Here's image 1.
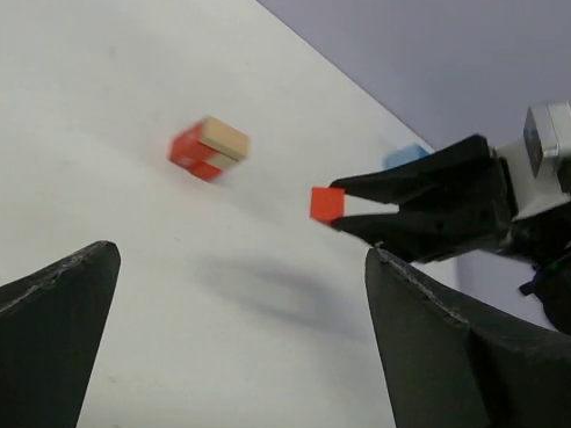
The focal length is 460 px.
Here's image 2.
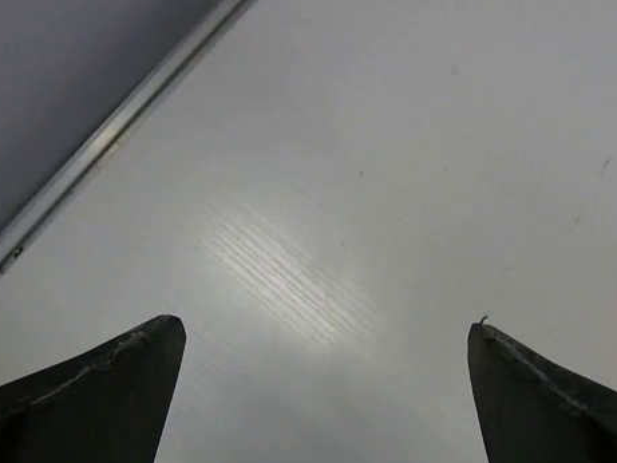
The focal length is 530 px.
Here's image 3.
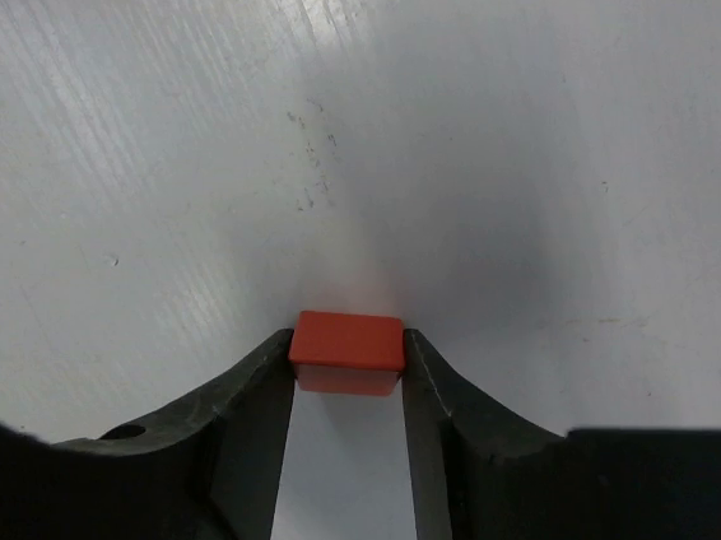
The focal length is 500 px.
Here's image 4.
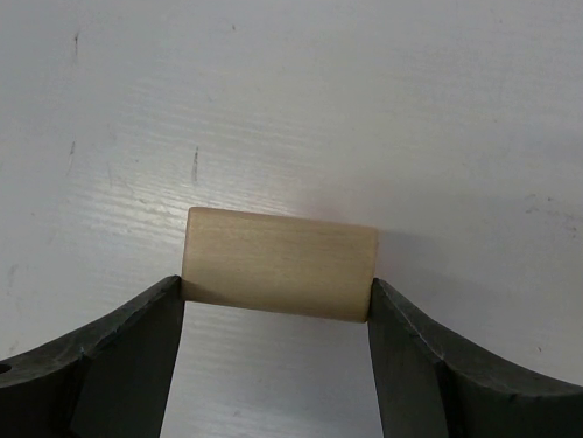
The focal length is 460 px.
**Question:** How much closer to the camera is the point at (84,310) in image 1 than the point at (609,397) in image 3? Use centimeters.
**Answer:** 3.4 cm

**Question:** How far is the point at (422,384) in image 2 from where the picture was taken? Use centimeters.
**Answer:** approximately 36.8 cm

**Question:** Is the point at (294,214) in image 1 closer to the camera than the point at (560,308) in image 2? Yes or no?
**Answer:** no

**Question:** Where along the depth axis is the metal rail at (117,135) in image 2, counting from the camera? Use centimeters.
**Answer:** approximately 40.9 cm

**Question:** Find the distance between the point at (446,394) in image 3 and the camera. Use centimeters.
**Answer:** approximately 9.2 cm

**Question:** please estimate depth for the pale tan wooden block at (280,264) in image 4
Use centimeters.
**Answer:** approximately 13.9 cm

